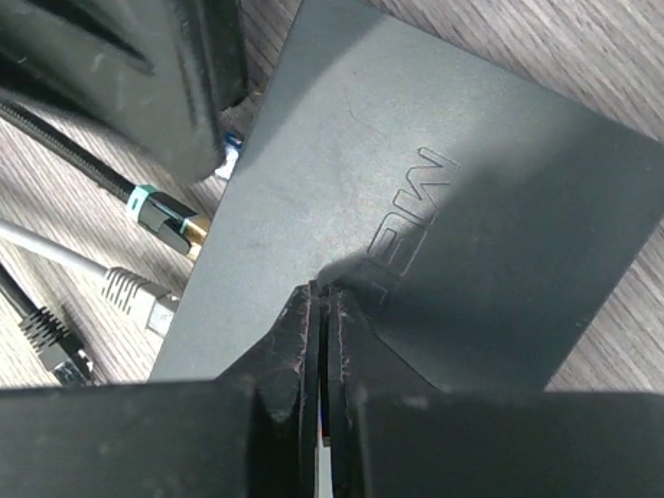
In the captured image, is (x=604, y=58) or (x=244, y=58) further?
(x=244, y=58)

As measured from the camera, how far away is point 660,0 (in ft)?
0.43

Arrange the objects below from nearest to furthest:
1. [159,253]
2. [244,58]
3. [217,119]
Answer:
[217,119]
[244,58]
[159,253]

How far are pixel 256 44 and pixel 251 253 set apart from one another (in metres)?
0.07

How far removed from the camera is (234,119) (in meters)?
0.18

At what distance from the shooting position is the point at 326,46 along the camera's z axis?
5.47 inches

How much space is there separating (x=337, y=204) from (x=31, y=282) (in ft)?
0.49

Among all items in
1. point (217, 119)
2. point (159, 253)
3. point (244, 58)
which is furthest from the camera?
point (159, 253)

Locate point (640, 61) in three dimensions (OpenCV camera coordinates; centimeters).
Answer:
(7.6, -4.6, 13.6)

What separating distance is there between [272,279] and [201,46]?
64 mm

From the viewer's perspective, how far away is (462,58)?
128 mm

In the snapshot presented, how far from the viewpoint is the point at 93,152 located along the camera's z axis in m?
0.20

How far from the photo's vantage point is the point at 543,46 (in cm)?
14.3

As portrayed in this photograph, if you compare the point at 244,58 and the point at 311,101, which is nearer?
the point at 311,101

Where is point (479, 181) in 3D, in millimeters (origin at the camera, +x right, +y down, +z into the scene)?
(35, -16, 131)

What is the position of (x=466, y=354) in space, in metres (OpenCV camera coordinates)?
(0.033, 0.026, 0.141)

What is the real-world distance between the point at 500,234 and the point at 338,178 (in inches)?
1.67

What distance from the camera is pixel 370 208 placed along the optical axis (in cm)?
14.3

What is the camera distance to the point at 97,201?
0.21m

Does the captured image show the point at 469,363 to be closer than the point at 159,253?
Yes

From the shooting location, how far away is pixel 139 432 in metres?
0.03

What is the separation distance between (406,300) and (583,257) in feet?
0.14
